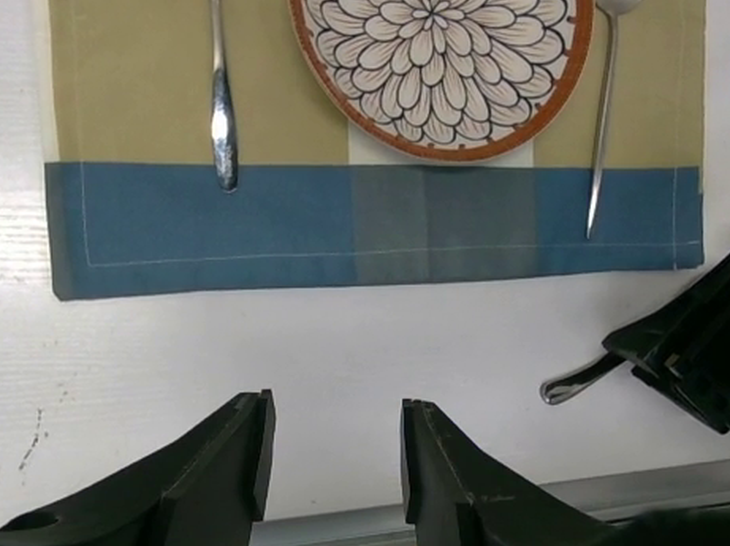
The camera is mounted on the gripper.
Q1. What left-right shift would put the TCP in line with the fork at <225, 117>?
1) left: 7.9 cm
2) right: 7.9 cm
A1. 1) left: 7.9 cm

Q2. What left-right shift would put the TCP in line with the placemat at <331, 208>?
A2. Left: 1.4 cm.

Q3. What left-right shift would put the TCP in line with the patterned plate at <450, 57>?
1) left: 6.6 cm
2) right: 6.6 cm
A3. 2) right: 6.6 cm

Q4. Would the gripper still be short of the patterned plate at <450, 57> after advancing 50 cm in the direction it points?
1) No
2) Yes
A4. 1) No

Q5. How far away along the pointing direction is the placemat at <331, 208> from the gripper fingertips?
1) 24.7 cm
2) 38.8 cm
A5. 1) 24.7 cm

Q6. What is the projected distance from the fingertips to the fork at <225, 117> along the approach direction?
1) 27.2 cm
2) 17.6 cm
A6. 1) 27.2 cm

